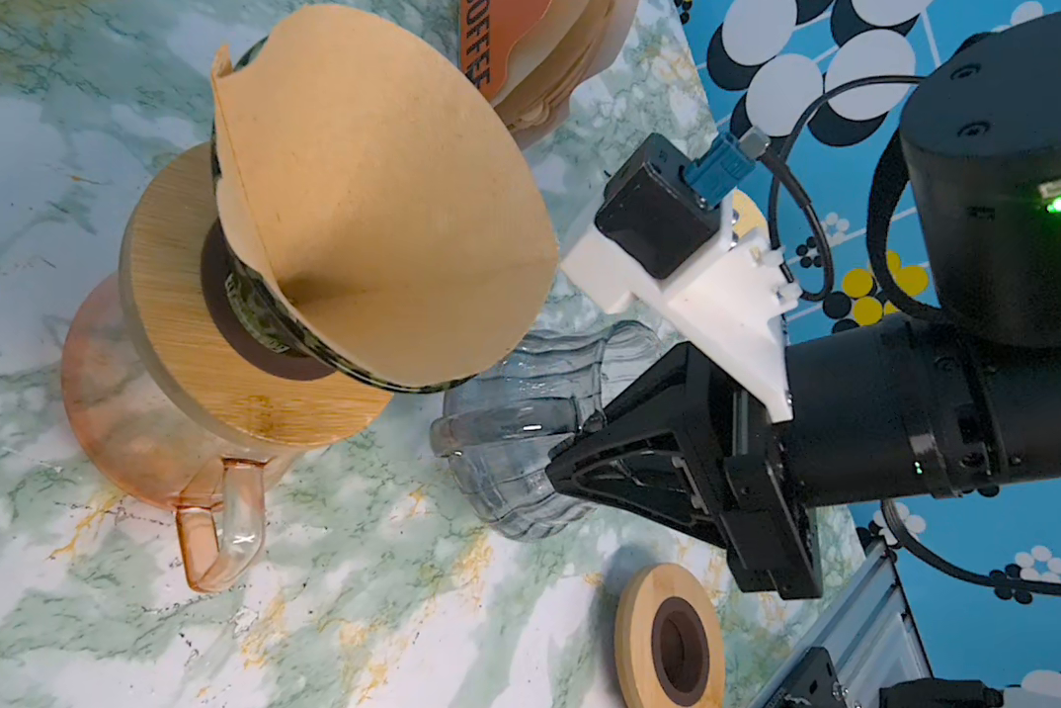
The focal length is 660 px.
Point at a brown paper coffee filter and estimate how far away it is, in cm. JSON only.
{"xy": [377, 194], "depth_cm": 21.0}
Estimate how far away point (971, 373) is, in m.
0.204
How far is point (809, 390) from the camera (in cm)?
22.8
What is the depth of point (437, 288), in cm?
20.7
